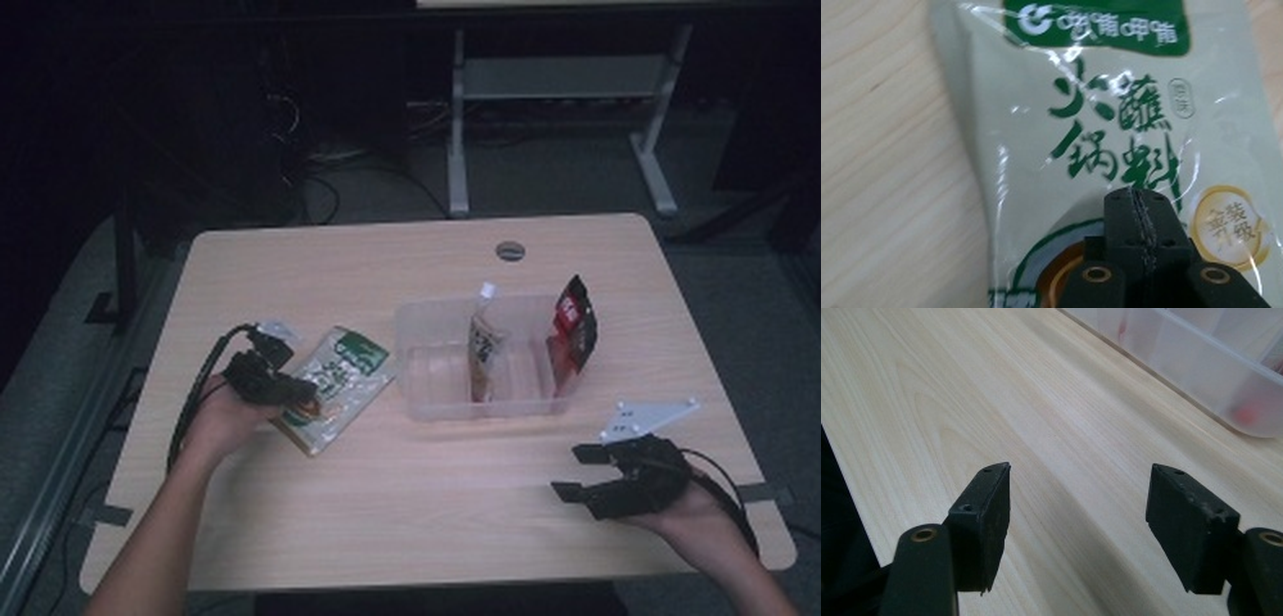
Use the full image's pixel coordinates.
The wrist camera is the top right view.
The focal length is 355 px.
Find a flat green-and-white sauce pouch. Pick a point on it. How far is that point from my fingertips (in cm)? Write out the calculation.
Where the fingertips would meet: at (1132, 219), depth ≈ 11.4 cm
Flat green-and-white sauce pouch: at (1108, 123), depth ≈ 12.6 cm
Ahead = object depth - fingertip depth = 12.6 - 11.4 = 1.2 cm
Right of the fingertips ≈ -0.8 cm
Down from the fingertips ≈ -3.3 cm
Distance = sqrt(ahead^2 + right^2 + down^2) = sqrt(1.2^2 + (-0.8)^2 + (-3.3)^2) = 3.6 cm
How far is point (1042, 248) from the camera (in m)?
0.093
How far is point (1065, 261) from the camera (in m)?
0.090
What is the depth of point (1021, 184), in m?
0.115
